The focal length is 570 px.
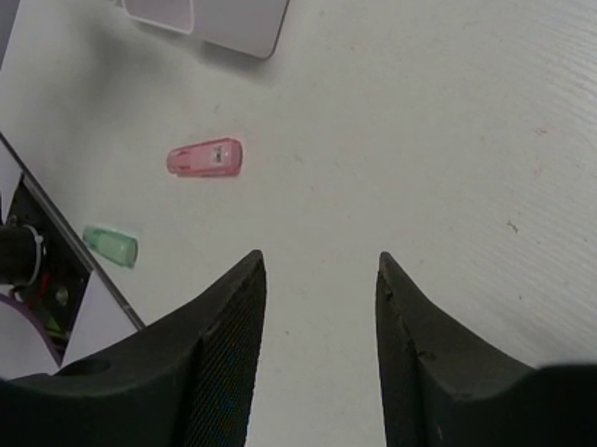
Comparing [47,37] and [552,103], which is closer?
[552,103]

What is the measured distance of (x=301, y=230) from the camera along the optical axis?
0.394 m

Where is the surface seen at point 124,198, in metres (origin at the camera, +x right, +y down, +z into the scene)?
(-0.164, -0.025, 0.552)

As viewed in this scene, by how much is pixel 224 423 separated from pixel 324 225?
28.3 cm

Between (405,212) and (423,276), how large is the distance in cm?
3.9

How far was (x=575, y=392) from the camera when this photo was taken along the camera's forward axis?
33 millimetres

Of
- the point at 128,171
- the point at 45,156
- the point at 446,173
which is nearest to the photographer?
the point at 446,173

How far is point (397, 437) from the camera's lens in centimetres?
9.6

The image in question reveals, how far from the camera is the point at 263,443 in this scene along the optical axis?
0.412 metres

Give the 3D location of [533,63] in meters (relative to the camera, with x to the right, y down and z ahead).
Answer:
(0.123, -0.084, 0.285)

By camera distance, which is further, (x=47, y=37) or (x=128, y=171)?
(x=47, y=37)

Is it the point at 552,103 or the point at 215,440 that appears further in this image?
the point at 552,103

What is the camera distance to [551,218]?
27.6cm

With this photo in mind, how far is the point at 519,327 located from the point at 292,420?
178 mm

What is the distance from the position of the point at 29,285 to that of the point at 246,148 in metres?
0.359

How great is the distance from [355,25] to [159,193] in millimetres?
239

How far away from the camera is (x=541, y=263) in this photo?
0.279m

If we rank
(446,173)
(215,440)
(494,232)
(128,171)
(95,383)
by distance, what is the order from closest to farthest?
(95,383) < (215,440) < (494,232) < (446,173) < (128,171)

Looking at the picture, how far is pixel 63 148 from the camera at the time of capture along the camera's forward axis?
645 millimetres

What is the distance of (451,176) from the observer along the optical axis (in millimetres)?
316

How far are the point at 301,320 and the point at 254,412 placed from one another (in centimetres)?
8.3

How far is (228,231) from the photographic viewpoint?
44.6 cm

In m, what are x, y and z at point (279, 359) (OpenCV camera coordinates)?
(-0.012, 0.094, 0.403)
